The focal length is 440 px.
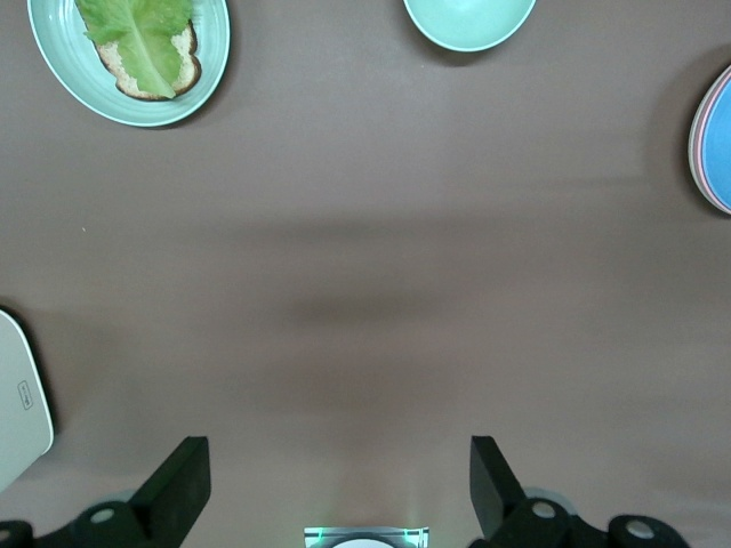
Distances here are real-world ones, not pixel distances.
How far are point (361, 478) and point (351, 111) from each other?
510 mm

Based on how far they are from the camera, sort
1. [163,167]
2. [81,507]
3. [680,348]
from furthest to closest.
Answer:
1. [81,507]
2. [680,348]
3. [163,167]

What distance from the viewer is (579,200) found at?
0.532 m

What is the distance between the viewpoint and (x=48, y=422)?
1.973ft

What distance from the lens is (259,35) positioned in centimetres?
47.4

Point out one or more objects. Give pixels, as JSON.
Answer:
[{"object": "blue plate", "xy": [720, 126]}]

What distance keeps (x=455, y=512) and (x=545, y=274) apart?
392 mm

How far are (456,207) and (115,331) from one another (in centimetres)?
46.6

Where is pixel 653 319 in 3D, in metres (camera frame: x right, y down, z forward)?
(0.377, 0.053, 0.581)

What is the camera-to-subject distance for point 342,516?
675 mm

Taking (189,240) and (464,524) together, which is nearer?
(189,240)

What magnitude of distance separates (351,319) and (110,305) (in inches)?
12.24

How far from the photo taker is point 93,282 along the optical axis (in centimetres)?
55.7

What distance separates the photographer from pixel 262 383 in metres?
0.603

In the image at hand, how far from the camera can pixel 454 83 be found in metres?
0.491

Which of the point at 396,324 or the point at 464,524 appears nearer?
the point at 396,324

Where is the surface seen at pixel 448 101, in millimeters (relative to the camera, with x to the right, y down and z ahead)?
(89, -201, 496)

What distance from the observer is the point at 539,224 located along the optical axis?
0.540 meters
